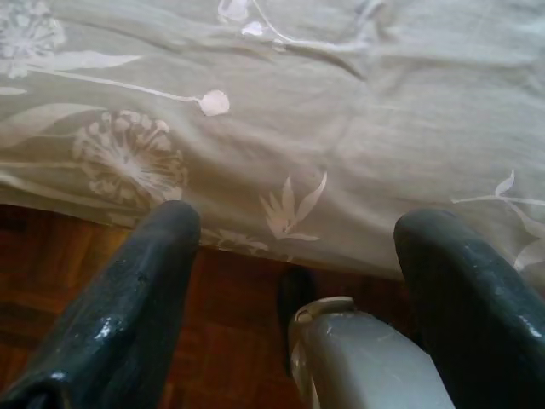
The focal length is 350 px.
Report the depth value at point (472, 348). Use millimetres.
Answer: Approximately 66 millimetres
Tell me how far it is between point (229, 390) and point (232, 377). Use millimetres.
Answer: Approximately 25 millimetres
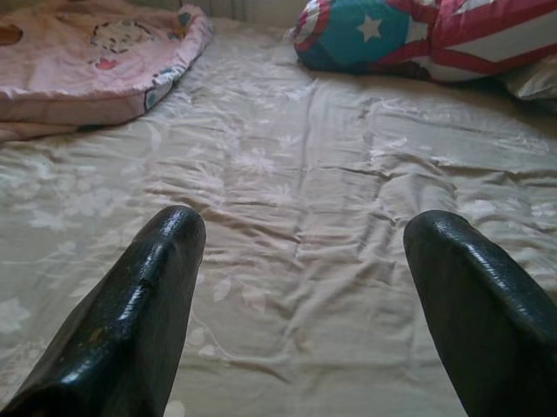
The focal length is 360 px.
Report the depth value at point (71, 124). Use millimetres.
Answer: Approximately 665 millimetres
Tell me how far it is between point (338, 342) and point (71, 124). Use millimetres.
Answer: Approximately 619 millimetres
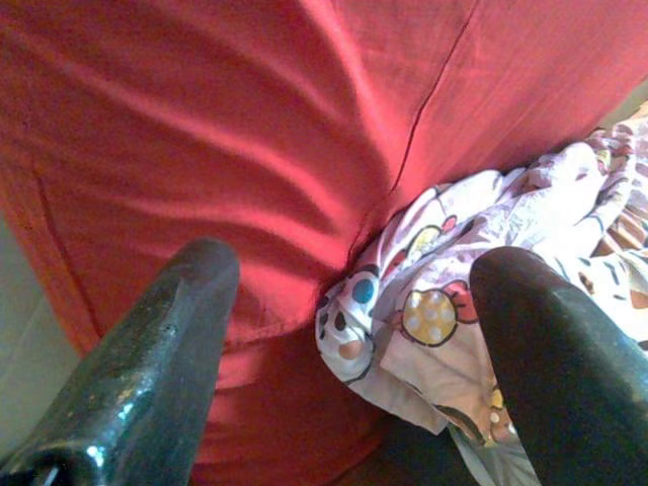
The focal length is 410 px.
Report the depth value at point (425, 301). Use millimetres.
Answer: Approximately 462 millimetres
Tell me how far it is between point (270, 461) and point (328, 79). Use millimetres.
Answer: Approximately 557 millimetres
